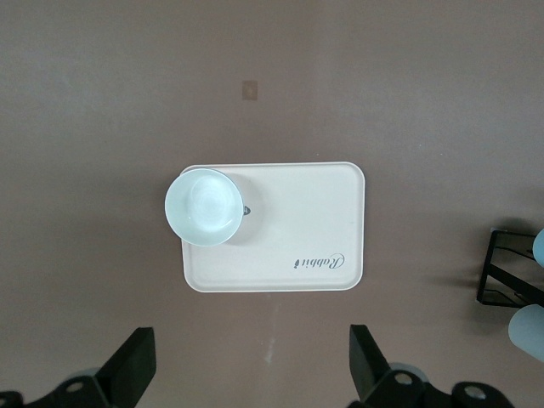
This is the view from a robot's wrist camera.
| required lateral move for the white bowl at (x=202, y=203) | left |
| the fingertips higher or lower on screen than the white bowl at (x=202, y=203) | lower |
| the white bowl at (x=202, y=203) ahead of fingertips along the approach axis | 15 inches |
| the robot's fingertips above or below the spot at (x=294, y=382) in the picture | above |
